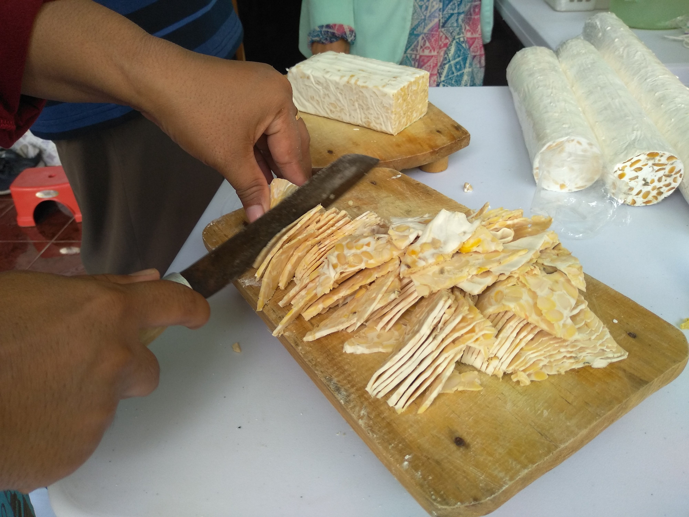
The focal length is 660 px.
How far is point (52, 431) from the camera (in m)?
0.353
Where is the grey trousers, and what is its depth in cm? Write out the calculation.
Location: (135, 195)
Edge pixels: (120, 125), (150, 267)
Size in the image = sqrt((150 - 120)**2 + (267 - 125)**2) = 145 px
Actual size ~ 15.4 cm
Distance = focal length * actual size / size in the image = 660 * 15.4 / 145 = 70.1 cm
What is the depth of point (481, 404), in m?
0.421
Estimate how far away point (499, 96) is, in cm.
78.3
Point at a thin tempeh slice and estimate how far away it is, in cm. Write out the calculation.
Location: (427, 351)
Edge pixels: (389, 404), (467, 303)
Size in the image = sqrt((467 - 389)**2 + (404 - 303)**2) = 128 px
Actual size ~ 8.3 cm
Distance = focal length * actual size / size in the image = 660 * 8.3 / 128 = 42.8 cm
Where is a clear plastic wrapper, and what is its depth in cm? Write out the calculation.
Location: (578, 209)
Edge pixels: (531, 205), (624, 214)
Size in the image = sqrt((624 - 531)**2 + (214 - 205)**2) = 93 px
Actual size ~ 8.4 cm
Distance = focal length * actual size / size in the image = 660 * 8.4 / 93 = 59.6 cm
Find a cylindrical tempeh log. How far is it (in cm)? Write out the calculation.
Location: (621, 129)
Edge pixels: (570, 41), (661, 199)
Size in the image = sqrt((661 - 570)**2 + (199 - 41)**2) = 182 px
Actual size ~ 16.4 cm
Distance = focal length * actual size / size in the image = 660 * 16.4 / 182 = 59.5 cm
